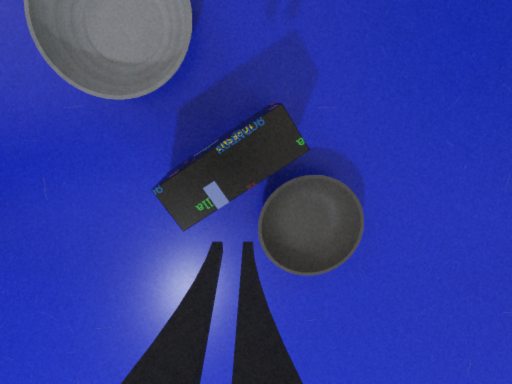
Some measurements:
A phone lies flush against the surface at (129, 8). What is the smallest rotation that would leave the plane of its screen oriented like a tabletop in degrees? Roughly 0°.
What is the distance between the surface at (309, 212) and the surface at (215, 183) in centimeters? Roughly 11.0 cm.
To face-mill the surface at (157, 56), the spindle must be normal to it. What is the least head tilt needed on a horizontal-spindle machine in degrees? Roughly 59°.
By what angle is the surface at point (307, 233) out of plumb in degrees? Roughly 90°.
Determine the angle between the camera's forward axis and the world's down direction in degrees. Roughly 15°.
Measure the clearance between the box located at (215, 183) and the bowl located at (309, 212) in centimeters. Roughly 2.1 cm.
